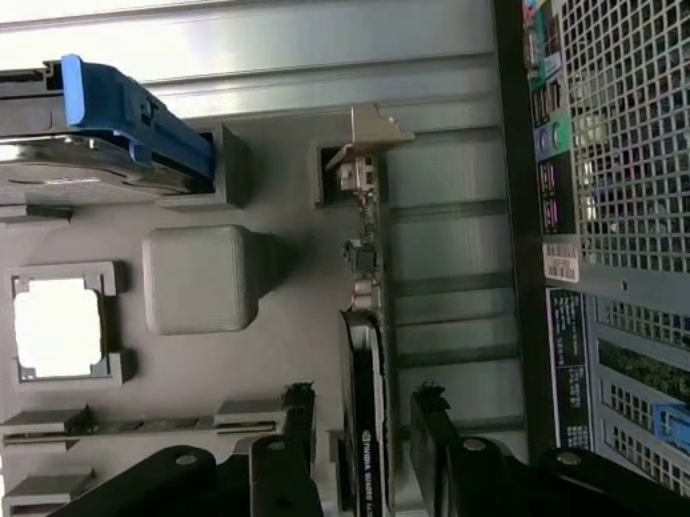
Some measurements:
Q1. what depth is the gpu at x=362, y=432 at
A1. Roughly 8in.

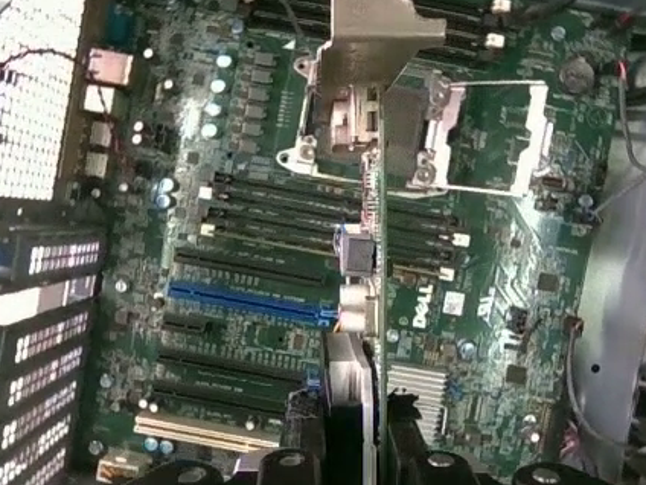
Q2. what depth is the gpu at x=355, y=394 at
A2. Roughly 6in.

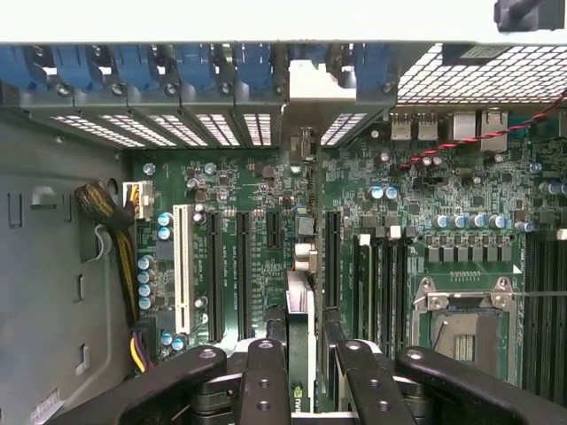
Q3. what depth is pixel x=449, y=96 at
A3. Roughly 7in.

